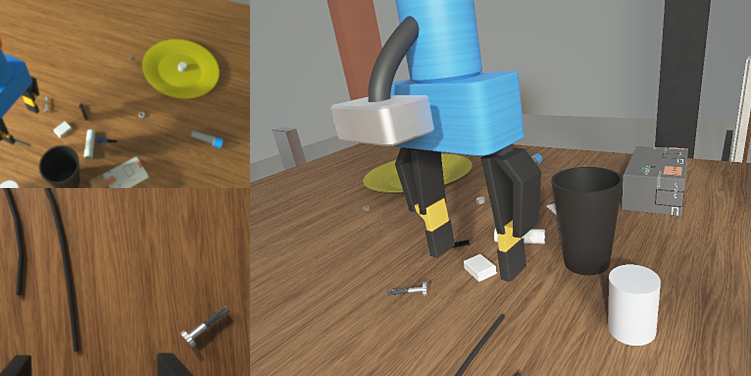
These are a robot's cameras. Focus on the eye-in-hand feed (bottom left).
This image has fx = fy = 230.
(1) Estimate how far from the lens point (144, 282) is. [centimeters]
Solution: 20.1 cm
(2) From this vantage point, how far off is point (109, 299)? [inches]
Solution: 7.8 in
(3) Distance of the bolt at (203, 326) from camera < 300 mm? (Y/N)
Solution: Y
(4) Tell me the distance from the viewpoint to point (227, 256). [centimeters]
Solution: 20.8 cm
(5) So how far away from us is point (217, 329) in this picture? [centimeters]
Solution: 21.2 cm
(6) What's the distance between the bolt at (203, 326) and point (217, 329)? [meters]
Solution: 0.020 m
